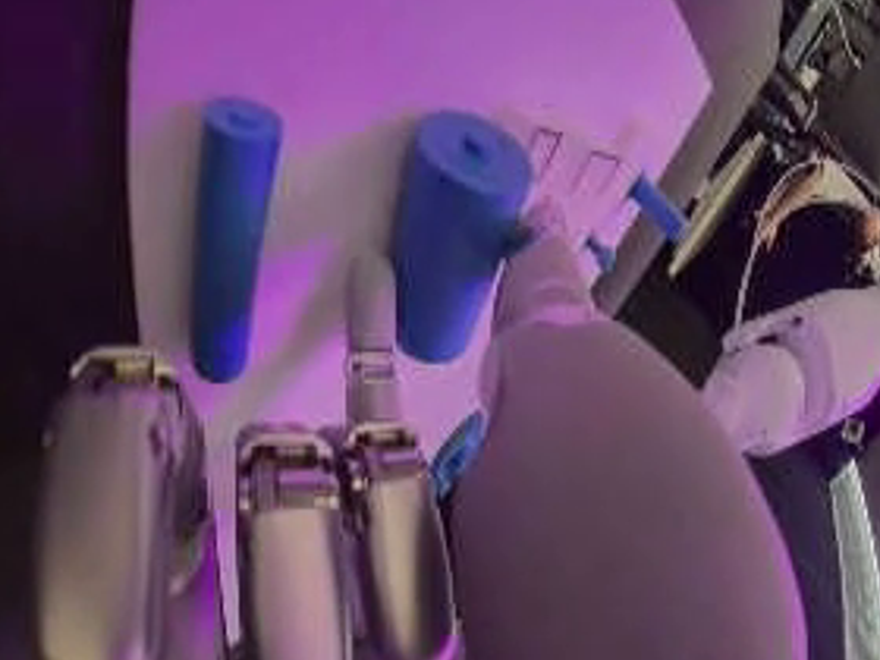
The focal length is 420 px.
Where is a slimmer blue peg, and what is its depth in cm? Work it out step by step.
Position in the image: (231, 237)
Endpoints: (215, 382), (245, 101)
Span in pixels = sqrt((245 - 215)^2 + (382 - 101)^2) = 283 px
Actual span ≈ 4.9 cm
Depth = focal length * actual span / span in pixels = 420 * 4.9 / 283 = 7.3 cm
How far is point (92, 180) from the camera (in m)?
0.054
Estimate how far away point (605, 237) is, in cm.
29.0
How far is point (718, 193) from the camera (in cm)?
138.2
